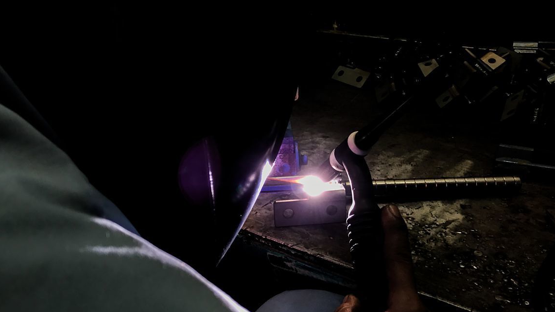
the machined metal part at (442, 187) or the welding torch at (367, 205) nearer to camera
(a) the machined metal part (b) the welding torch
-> b
